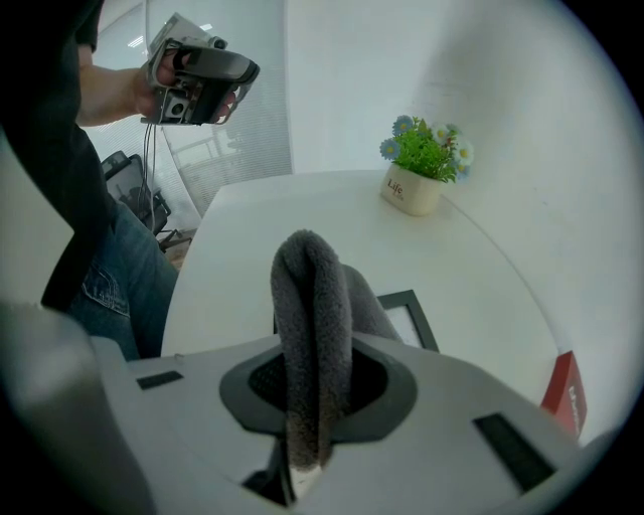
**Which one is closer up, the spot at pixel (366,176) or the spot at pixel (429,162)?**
The spot at pixel (429,162).

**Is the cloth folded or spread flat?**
The cloth is folded over.

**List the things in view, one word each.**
Table, plant, pot, cloth, frame, person, chair, gripper, box

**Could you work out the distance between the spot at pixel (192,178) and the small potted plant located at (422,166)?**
180.1 centimeters.

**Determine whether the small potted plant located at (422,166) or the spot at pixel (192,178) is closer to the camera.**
The small potted plant located at (422,166).

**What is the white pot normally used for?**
It is normally used for holding a plant or flowers.

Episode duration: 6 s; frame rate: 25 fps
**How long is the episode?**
6 seconds

